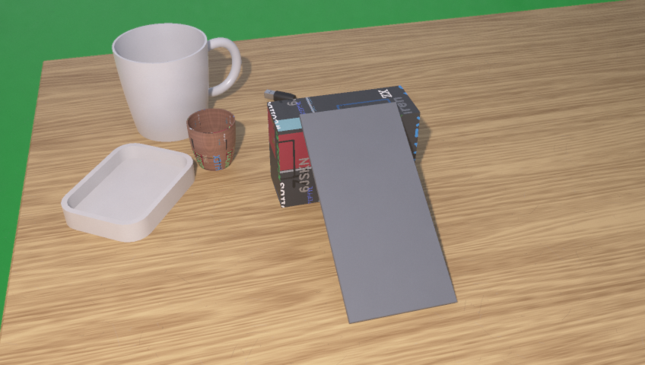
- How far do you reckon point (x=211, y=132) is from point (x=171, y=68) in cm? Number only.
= 7.3
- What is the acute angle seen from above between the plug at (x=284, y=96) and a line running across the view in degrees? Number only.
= 21
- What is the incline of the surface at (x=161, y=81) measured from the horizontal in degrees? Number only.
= 87
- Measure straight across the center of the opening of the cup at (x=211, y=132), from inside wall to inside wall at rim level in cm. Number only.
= 4.3
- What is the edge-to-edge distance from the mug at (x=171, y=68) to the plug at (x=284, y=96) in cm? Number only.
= 3.6
